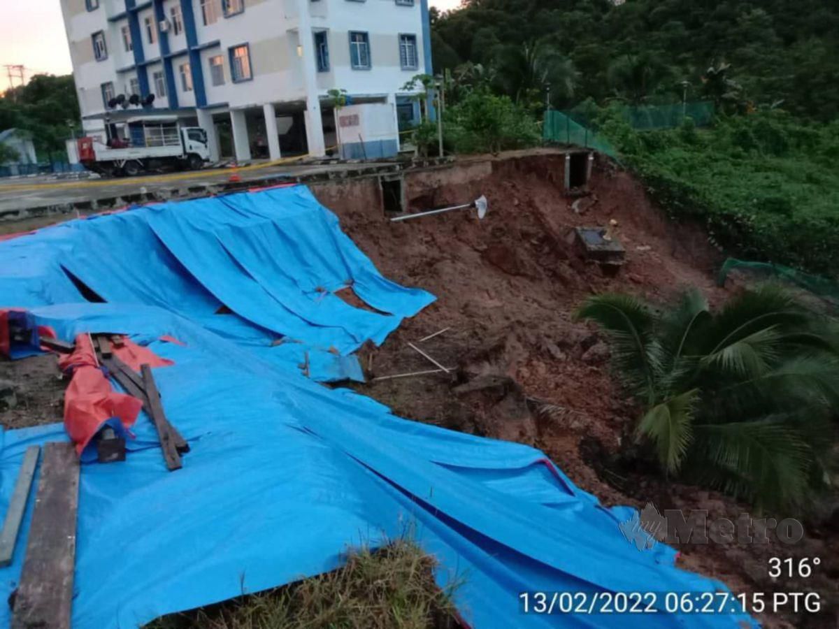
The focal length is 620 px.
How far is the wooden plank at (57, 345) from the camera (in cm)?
580.1
